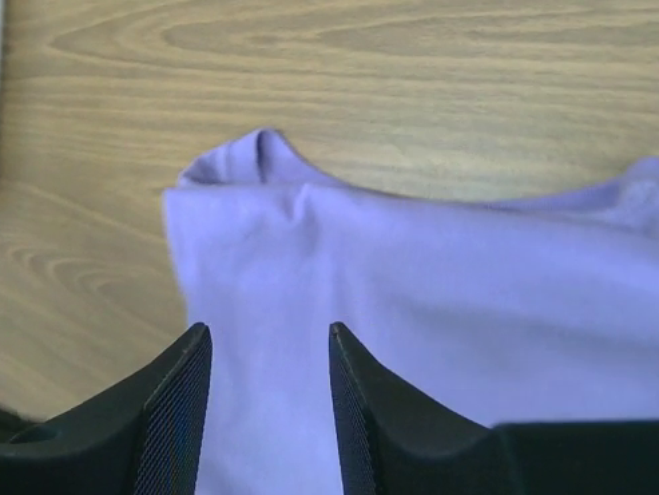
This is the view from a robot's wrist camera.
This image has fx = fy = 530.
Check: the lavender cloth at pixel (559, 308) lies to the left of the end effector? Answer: No
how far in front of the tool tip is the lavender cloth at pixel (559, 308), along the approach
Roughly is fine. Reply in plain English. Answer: Only counting the approach direction, the lavender cloth at pixel (559, 308) is forward of the fingertip plane by 3 centimeters.
